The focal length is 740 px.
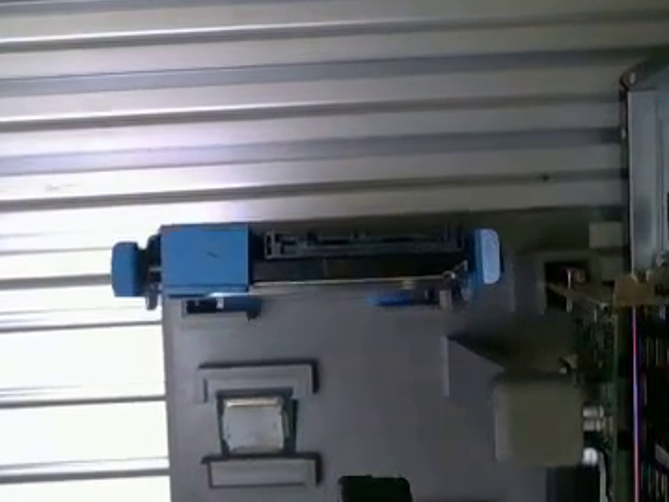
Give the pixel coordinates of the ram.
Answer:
(623,402)

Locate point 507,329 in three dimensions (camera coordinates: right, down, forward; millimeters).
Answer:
(87, 40, 371)

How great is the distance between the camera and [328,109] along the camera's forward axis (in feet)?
1.244

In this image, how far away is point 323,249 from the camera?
0.731 ft

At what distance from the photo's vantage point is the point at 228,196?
14.83 inches

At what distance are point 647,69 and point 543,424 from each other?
198 mm

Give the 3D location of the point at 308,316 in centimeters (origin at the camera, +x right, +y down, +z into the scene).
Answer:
(-1.3, 3.3, 36.8)

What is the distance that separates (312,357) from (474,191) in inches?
4.64

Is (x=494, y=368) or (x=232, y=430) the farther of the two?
(x=232, y=430)

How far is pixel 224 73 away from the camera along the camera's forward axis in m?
0.378

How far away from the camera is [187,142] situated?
37.7cm

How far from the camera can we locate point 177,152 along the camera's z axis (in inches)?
14.83

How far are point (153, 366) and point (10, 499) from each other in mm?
103

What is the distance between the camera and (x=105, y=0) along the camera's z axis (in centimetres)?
37.8

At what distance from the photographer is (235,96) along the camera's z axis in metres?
0.378

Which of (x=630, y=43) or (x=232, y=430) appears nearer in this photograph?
(x=232, y=430)

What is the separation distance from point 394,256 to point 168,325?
0.180 meters

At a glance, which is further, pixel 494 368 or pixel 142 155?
pixel 142 155
